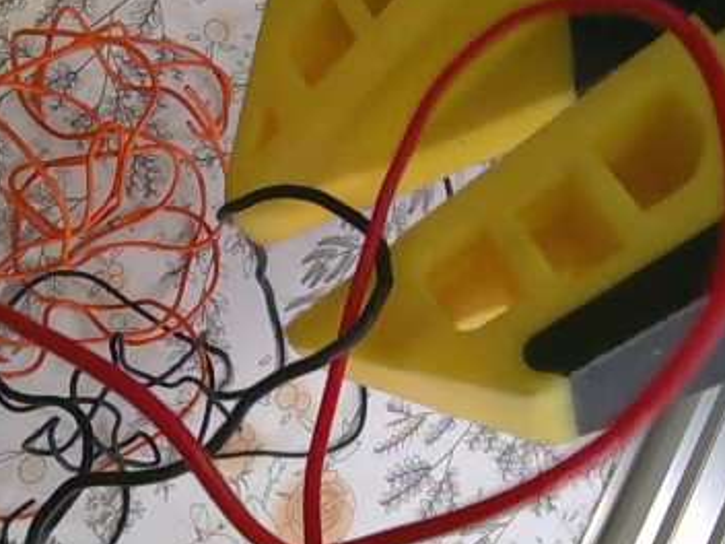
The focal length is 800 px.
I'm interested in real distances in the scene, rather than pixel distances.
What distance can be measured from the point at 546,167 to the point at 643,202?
1.2 cm

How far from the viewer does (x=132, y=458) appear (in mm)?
248

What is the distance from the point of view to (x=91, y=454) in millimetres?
242

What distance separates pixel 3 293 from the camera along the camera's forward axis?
9.29 inches

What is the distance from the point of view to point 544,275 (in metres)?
0.089

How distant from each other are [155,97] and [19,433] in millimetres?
117

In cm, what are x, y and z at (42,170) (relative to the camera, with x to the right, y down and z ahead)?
(-9.9, -3.2, 24.2)

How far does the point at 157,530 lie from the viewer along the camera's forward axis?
0.818 feet

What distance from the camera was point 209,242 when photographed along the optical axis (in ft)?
0.887

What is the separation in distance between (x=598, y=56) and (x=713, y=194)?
55 millimetres

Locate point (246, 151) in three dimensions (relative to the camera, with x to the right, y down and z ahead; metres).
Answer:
(-0.017, -0.018, 0.118)

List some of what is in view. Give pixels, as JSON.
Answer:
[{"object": "black cables", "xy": [73, 470]}]

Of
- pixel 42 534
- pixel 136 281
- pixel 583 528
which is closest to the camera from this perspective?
pixel 42 534

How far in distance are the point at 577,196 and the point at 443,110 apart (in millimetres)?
38

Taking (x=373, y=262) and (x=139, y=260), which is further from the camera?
(x=139, y=260)

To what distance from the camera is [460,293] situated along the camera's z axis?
0.101 meters

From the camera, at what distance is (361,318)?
9.6 centimetres

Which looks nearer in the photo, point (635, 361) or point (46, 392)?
point (635, 361)
